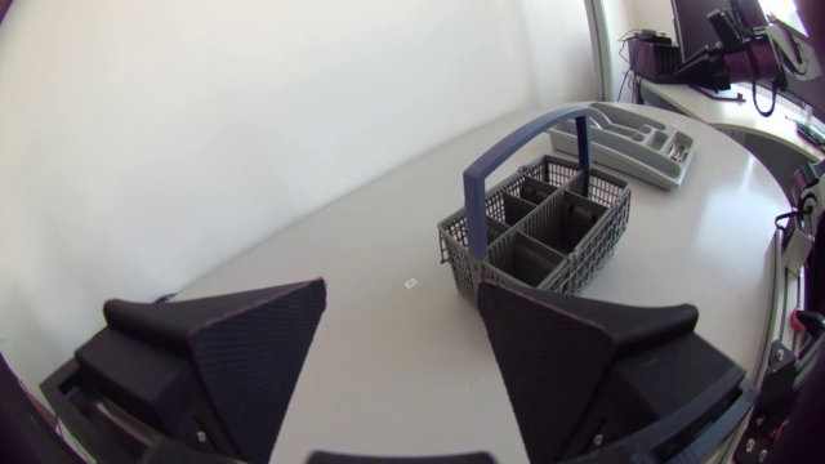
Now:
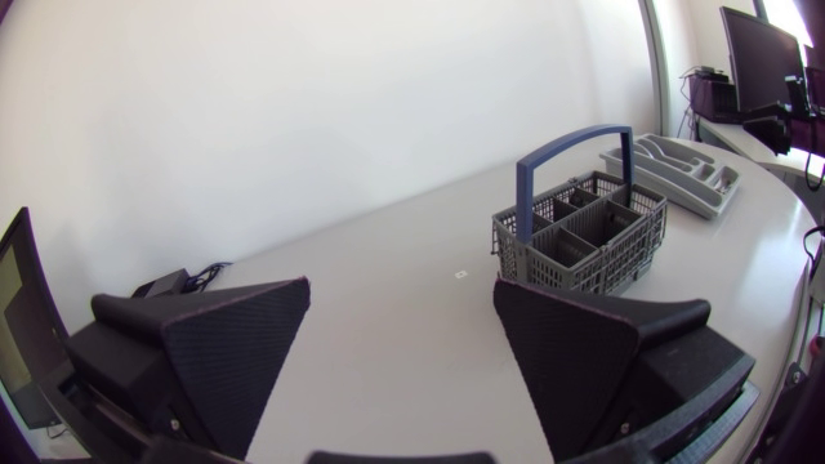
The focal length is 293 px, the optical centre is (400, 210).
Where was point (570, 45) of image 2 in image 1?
[504, 17]
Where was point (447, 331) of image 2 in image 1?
[408, 352]
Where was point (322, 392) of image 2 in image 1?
[295, 434]
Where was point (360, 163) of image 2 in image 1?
[288, 166]
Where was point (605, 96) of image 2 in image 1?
[542, 65]
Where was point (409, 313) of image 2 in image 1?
[364, 335]
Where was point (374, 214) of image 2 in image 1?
[310, 219]
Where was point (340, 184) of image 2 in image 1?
[271, 193]
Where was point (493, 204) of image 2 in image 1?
[436, 198]
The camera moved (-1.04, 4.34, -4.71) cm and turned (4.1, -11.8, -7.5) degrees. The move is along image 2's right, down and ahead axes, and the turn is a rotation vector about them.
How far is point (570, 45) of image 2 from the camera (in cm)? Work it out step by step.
Match in image 1: (504, 17)
Lens distortion: too large to triangulate
Depth ≈ 77.6 cm
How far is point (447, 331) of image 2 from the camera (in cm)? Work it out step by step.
Match in image 1: (408, 352)
Lens distortion: too large to triangulate
Depth ≈ 36.3 cm
